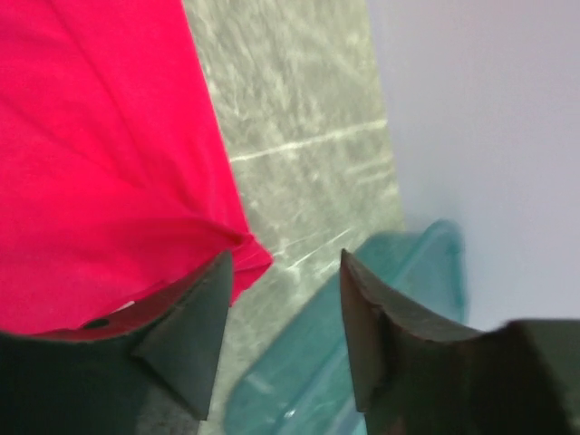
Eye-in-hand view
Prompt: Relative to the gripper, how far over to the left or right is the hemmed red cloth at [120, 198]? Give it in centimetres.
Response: 10.4 centimetres left

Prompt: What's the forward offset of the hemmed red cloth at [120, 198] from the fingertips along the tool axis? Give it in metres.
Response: 0.066 metres

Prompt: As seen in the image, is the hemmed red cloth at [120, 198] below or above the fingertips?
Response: above

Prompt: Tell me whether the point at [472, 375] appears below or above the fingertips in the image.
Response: below

